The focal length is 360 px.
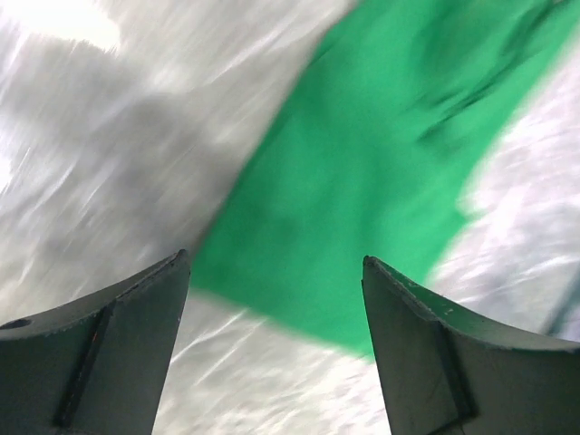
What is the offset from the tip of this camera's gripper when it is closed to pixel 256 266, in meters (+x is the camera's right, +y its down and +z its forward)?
(-0.015, 0.012, 0.077)

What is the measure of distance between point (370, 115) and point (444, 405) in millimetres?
184

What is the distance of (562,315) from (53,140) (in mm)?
692

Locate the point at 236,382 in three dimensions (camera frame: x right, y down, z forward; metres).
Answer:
(-0.039, 0.120, 0.260)

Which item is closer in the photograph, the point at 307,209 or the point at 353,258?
the point at 307,209

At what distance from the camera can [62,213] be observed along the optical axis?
0.539ft

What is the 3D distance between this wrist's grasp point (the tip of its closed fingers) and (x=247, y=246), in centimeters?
7.2

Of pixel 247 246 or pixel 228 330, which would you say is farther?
pixel 228 330

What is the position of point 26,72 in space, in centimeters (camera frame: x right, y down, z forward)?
(-10.5, -5.9, 14.0)

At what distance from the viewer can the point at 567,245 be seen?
1.563ft

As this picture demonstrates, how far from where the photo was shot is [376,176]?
0.236 m

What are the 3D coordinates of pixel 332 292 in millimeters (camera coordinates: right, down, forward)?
(31, 52, 256)

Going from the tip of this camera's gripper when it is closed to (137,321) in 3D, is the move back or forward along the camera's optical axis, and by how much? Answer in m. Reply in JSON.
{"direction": "back", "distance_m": 0.049}

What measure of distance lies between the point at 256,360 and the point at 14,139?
0.658ft

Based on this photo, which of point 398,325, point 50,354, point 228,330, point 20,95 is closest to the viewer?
point 50,354

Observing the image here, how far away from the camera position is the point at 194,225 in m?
0.200

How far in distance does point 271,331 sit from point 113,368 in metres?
0.180

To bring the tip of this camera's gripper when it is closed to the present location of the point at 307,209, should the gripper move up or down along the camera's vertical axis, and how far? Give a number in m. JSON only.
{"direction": "up", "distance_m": 0.024}

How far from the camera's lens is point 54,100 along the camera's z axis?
5.82 inches

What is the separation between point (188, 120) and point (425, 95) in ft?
0.520

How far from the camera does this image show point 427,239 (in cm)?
27.3

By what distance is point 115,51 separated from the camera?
0.152 meters

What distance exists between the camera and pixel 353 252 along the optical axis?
0.249m

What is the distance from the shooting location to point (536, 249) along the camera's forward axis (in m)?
0.433

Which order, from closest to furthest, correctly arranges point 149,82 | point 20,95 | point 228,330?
1. point 20,95
2. point 149,82
3. point 228,330

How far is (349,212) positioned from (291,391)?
164 millimetres

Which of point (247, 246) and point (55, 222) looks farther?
point (247, 246)
